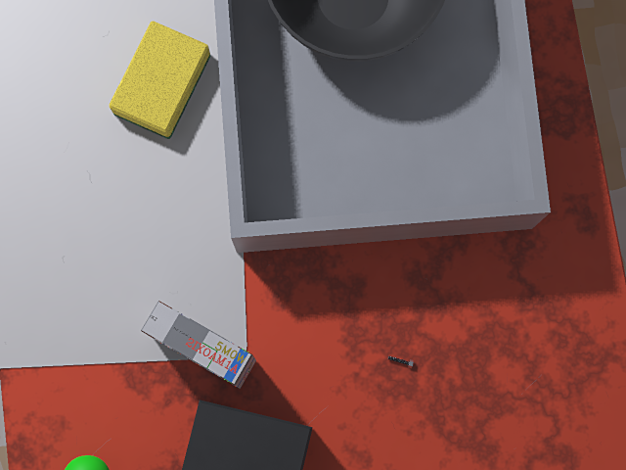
[request] The box seen at x=199, y=344 from the sponge seen at x=160, y=79, distance?
[reply] 24.3 cm
[request] Can you estimate how far point x=160, y=331 is from point x=338, y=33?
[reply] 31.6 cm
[request] distance camera the box seen at x=199, y=344
[reply] 88.3 cm
[request] Report the point-to-point distance between point x=287, y=149 and point x=388, y=195.
[reply] 9.9 cm
